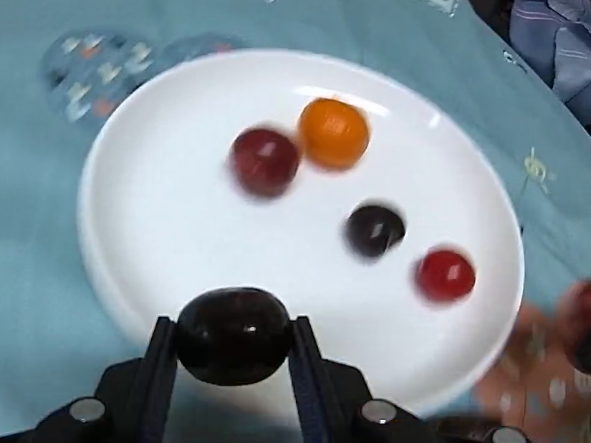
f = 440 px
[request] Does a 20 mm opening suffice to grasp the red plum at (264,163) across its width?
[reply] No.
[request] Give a pixel on a near-black plum, and its distance along the optical axis in millimetres.
[reply] (375,228), 227 mm
[request] How far does the bright red fruit at (445,273) lie from the point of view of this shot? [millimetres] Roughly is fine.
[reply] 211 mm from the camera.
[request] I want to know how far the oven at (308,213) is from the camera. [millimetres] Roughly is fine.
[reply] I can't spot any oven.
